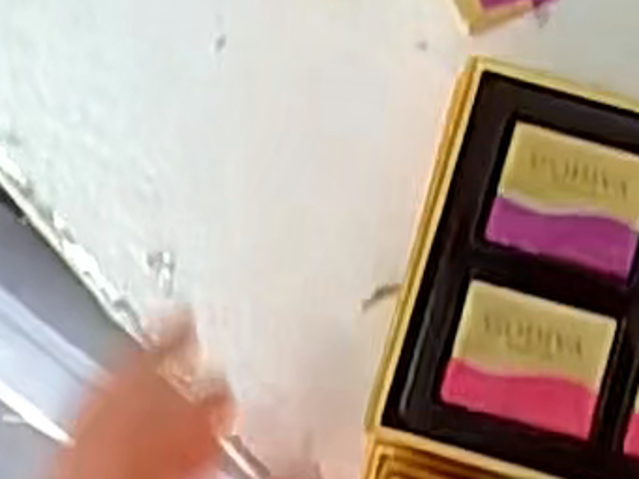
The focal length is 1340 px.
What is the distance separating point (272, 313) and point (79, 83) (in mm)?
95

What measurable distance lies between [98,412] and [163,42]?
0.13 metres

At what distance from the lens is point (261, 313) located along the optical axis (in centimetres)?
41.9

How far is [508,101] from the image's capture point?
0.35 metres

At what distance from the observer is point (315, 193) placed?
1.378 feet

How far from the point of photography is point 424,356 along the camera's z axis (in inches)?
13.63

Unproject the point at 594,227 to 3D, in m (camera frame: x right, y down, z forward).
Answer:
(0.071, -0.003, 0.341)

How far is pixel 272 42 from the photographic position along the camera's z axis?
1.373ft

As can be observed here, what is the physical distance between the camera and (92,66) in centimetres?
42.5

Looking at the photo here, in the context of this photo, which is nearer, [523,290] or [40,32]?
[523,290]

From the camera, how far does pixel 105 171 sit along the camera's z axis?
42.5cm

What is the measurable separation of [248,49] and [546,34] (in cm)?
9.3

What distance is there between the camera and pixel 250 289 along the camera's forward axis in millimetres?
420

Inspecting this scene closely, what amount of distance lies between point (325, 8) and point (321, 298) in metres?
0.09

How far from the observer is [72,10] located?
0.42 meters

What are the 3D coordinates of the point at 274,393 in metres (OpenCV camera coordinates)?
(-0.013, 0.047, 0.415)

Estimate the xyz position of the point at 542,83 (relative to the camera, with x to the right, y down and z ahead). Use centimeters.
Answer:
(5.8, -4.1, 34.6)

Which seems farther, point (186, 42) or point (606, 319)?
point (186, 42)

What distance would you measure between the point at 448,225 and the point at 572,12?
98 mm
